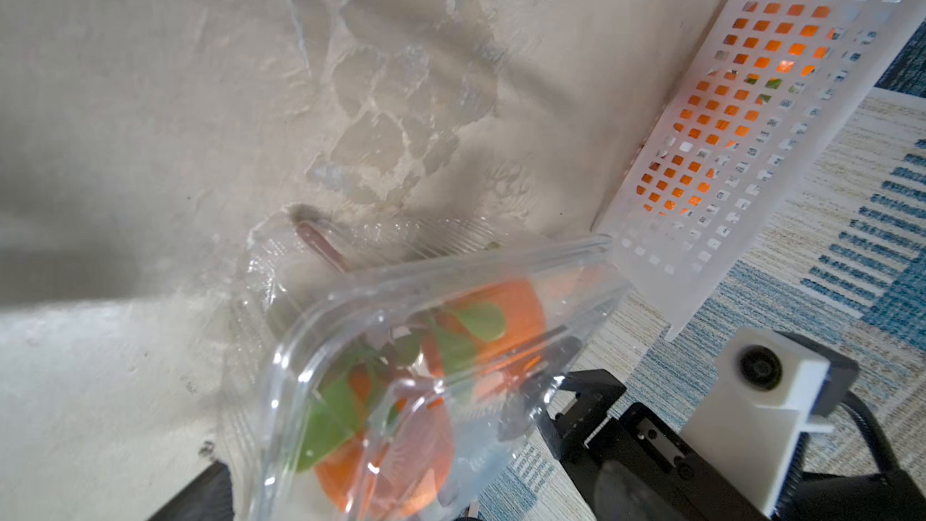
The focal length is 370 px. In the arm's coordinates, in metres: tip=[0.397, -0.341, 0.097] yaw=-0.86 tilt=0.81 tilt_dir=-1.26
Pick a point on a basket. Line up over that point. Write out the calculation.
Basket: at (668, 279)
Going straight down, the gripper lands at: (274, 309)
Error right in the image ≈ 0.274 m
Error up in the image ≈ -0.114 m (measured in the arm's xy plane; from this camera angle, the point appears above the landing spot)
Image right, in the arm's axes = (cos(yaw), sin(yaw)) = (cos(-0.86), sin(-0.86)) = (0.652, -0.758)
Image up, in the arm's axes = (-sin(yaw), cos(yaw)) = (0.758, 0.652)
Move = error right × image right + error up × image up = 0.274 × (0.652, -0.758) + (-0.114) × (0.758, 0.652) = (0.092, -0.282) m
Goal = tip + move = (0.397, -0.341) + (0.092, -0.282) = (0.489, -0.623) m
Length of the move = √(0.092² + (-0.282)²) = 0.297 m
Lined up to begin with (within 0.02 m)? 0.297 ≥ 0.02, so no
